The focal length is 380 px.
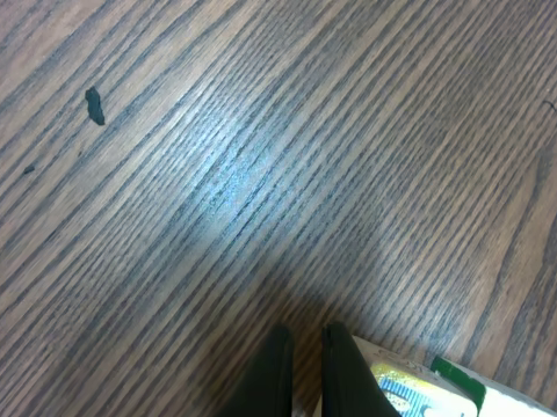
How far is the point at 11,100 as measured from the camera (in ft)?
0.412

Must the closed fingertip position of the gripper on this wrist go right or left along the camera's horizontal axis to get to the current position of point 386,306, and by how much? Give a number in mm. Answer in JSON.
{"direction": "right", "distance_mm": 30}

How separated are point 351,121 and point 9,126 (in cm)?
11.0

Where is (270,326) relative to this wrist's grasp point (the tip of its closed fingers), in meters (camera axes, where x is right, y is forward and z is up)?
(-0.008, 0.024, -0.003)

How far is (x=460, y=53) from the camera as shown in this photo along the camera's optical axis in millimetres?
132

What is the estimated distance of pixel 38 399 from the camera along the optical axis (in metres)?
0.115

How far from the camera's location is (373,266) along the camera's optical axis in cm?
12.2

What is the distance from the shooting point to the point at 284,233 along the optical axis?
0.122m

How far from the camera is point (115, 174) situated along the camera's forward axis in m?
0.123

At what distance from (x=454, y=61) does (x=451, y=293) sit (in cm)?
8.2

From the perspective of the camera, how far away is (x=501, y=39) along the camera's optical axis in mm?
133

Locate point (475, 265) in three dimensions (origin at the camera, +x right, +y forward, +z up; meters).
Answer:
(0.066, 0.123, -0.019)

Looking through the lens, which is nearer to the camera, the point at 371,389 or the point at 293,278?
the point at 371,389

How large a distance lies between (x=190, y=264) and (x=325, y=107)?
0.068 meters

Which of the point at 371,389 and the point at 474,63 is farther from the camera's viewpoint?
the point at 474,63

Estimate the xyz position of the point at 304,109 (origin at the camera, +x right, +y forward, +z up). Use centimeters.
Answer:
(0.9, 12.8, 3.4)

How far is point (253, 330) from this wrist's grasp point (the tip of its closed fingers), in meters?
0.027

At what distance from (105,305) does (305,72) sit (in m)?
0.099

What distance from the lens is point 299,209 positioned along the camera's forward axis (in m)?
0.123

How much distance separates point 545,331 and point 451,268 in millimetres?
39

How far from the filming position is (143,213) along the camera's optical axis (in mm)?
122

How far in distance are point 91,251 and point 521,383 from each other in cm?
14.5

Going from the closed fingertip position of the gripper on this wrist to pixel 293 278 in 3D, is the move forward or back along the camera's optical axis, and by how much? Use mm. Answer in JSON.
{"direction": "forward", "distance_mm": 26}

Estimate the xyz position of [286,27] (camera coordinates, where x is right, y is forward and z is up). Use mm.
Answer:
(3, 131, 63)
